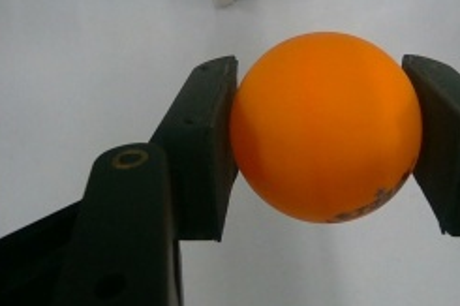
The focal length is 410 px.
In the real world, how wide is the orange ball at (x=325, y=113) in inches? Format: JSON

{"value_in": 1.6}

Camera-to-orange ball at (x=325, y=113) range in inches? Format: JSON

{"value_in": 3.2}

